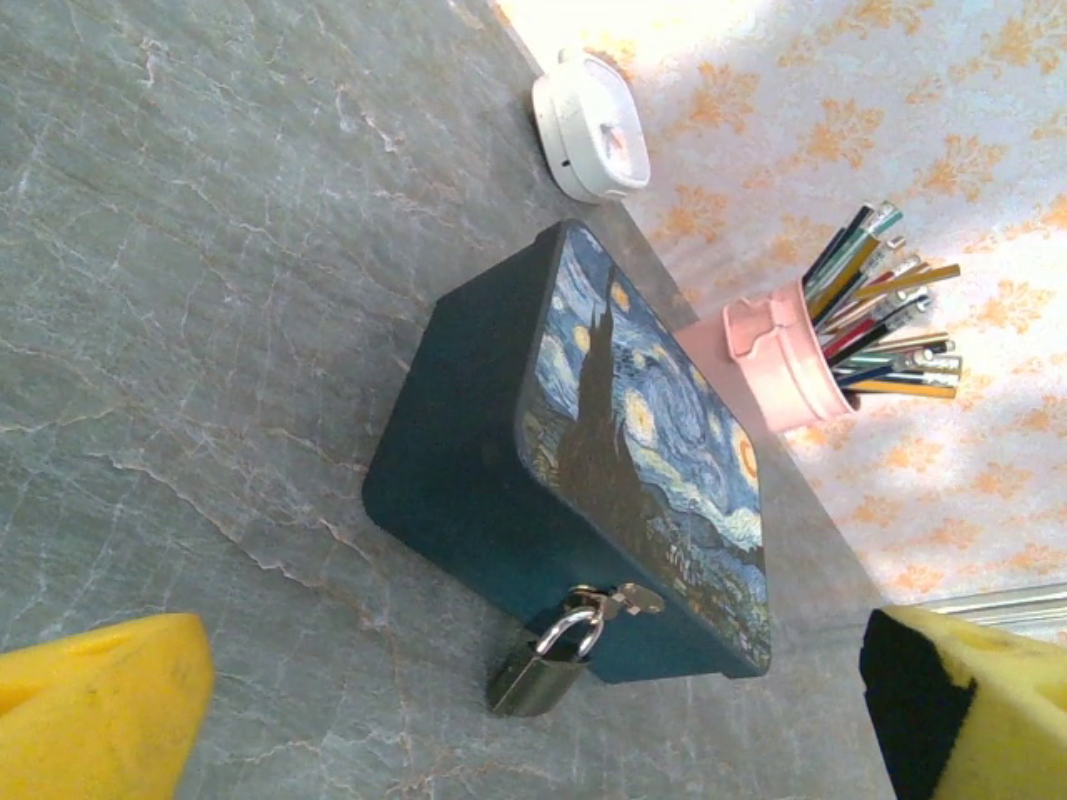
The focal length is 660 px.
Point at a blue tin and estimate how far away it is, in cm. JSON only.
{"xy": [484, 484], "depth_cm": 19.9}
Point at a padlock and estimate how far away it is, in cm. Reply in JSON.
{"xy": [542, 667], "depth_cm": 23.6}
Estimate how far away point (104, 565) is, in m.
0.162
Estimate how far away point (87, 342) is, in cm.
17.6
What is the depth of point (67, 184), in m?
0.186
